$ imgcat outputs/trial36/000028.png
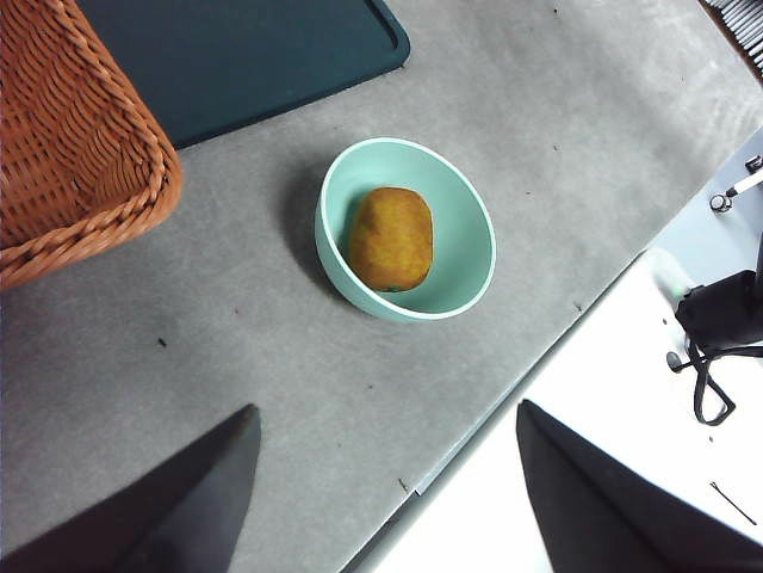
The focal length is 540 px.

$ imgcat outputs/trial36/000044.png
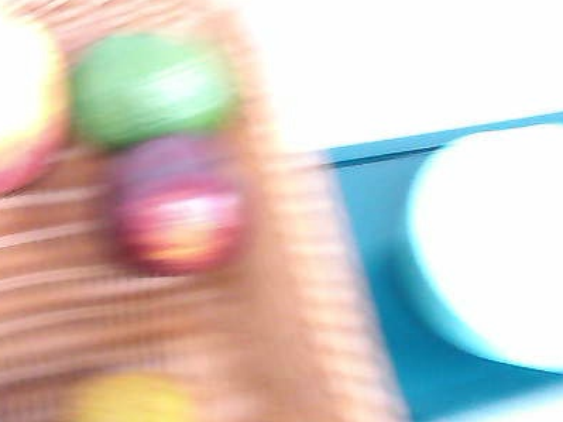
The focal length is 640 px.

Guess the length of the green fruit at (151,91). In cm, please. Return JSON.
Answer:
{"answer_cm": 7.0}
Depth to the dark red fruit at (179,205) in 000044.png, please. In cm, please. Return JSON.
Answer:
{"answer_cm": 25.7}
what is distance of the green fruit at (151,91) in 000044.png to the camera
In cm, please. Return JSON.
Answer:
{"answer_cm": 27.8}
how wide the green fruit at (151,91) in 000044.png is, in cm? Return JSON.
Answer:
{"answer_cm": 4.7}
